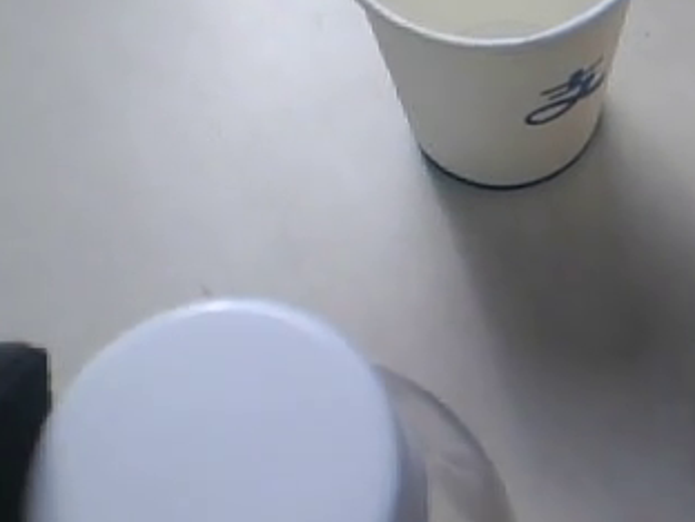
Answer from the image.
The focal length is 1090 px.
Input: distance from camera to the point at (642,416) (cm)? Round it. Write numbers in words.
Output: twenty-six centimetres
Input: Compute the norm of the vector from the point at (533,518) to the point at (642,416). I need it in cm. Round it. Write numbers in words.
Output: four centimetres
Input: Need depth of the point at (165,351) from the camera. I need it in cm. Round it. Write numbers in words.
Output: twelve centimetres
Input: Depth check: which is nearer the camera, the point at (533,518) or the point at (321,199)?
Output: the point at (533,518)
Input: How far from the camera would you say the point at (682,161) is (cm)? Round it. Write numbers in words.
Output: twenty-nine centimetres
